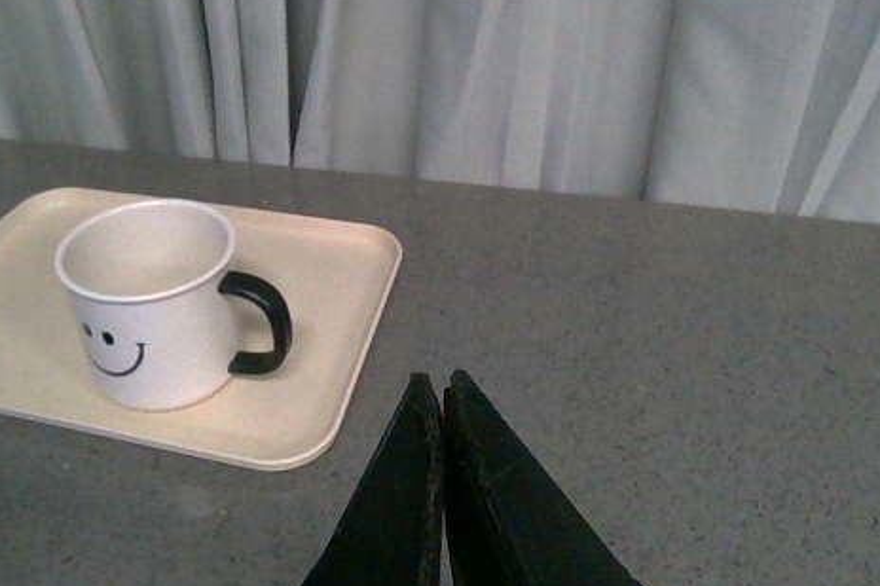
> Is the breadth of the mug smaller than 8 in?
Yes
